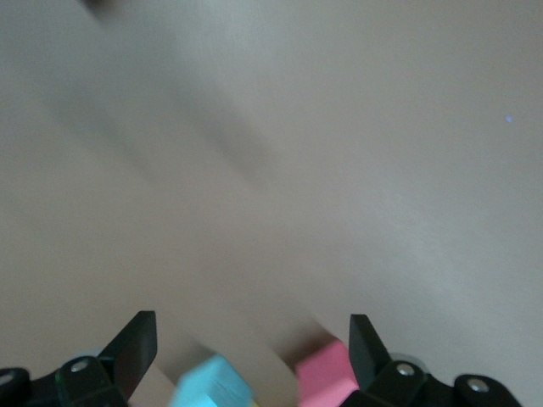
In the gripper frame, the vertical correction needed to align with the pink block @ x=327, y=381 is 0.119 m down.
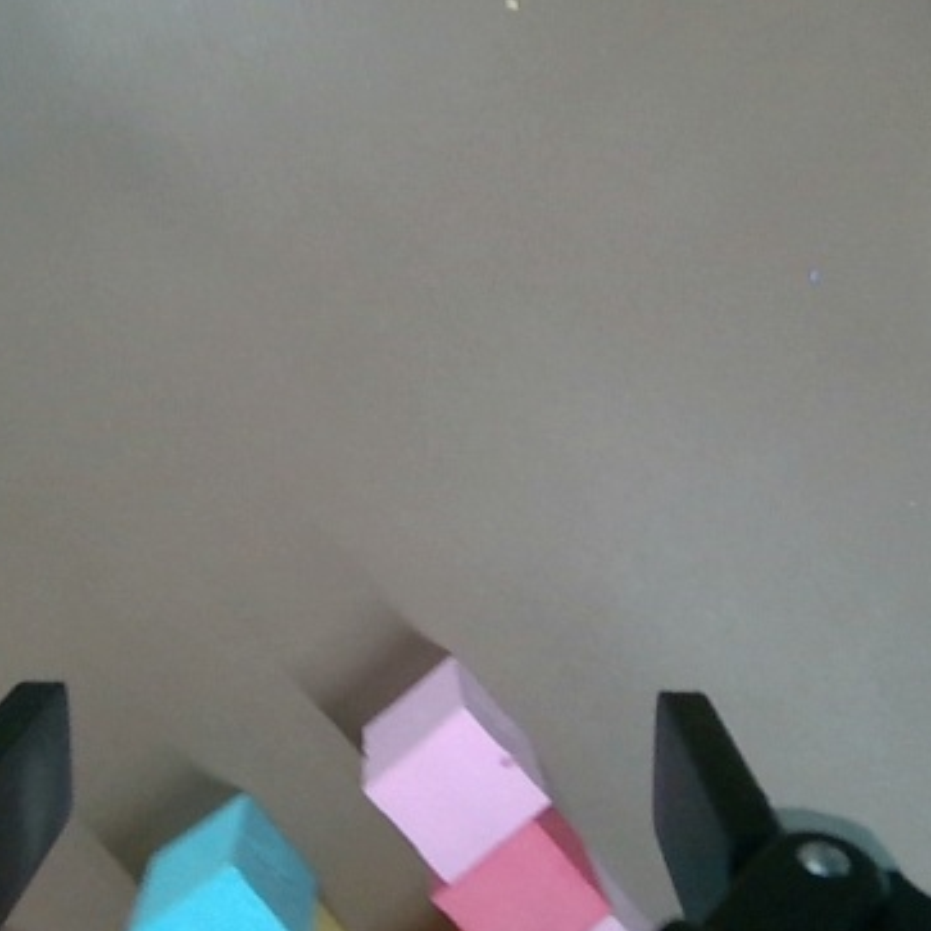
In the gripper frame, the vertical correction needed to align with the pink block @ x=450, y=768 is 0.136 m down.
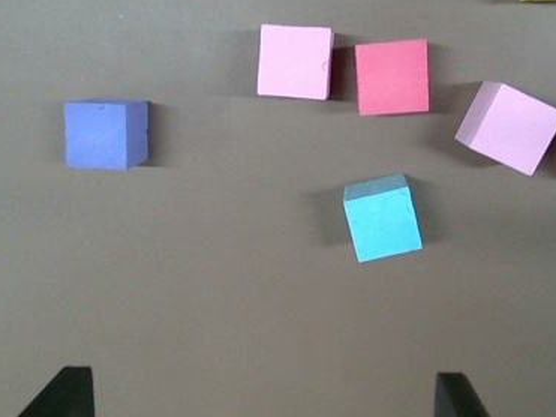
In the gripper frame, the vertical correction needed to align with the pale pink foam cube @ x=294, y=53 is 0.143 m up.
